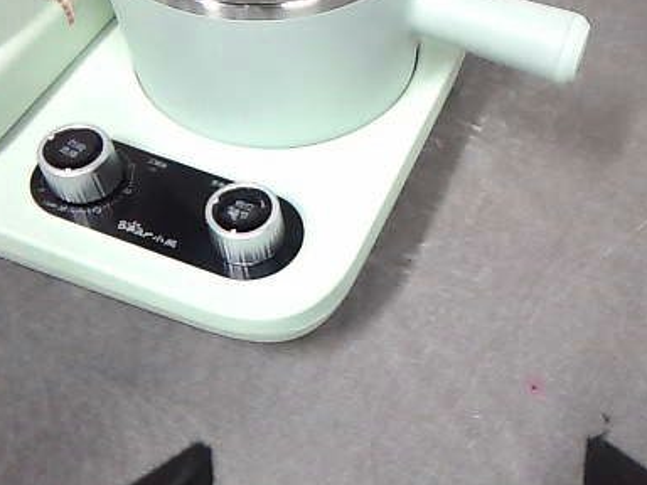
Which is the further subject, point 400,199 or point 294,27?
point 400,199

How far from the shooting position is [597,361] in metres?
0.37

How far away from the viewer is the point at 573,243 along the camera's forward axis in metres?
0.41

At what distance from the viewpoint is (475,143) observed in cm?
45.7

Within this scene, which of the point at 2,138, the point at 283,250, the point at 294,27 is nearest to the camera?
the point at 294,27

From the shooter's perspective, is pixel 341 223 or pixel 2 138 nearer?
pixel 341 223

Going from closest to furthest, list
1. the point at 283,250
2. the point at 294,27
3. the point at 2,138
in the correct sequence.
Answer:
the point at 294,27, the point at 283,250, the point at 2,138

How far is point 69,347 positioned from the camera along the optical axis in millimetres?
387

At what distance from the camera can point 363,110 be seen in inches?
15.08

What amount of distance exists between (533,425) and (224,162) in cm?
19.7

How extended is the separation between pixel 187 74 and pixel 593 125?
251mm

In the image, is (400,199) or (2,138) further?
(400,199)

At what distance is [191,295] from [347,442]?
9.9 centimetres

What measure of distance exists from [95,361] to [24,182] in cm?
9.1

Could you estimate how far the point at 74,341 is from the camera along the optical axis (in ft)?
1.27

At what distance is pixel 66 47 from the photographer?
41.2cm

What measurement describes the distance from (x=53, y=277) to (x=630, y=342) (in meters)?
0.30

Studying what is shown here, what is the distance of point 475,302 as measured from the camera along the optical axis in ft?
1.29

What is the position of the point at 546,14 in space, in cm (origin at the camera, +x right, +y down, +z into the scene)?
(10.0, -10.3, 34.0)

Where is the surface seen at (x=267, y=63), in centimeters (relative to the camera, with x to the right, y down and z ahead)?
(-2.4, -7.8, 34.2)

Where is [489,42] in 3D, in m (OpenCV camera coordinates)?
(0.077, -0.093, 0.352)

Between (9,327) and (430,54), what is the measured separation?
261mm

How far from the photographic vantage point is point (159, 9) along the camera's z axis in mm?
337
